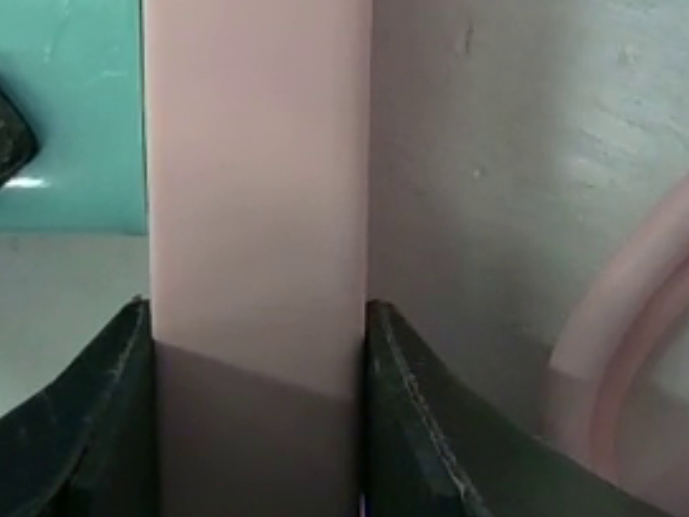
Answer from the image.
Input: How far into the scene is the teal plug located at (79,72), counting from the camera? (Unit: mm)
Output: Somewhere near 119 mm.
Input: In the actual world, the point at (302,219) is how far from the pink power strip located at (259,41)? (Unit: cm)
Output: approx 2.2 cm
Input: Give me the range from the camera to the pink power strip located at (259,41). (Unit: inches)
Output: I'd say 4.5 in.
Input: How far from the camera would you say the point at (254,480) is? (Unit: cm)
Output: About 13.0 cm from the camera.
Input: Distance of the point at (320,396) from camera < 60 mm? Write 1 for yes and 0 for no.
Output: 0
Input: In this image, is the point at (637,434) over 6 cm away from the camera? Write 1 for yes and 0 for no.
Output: 1
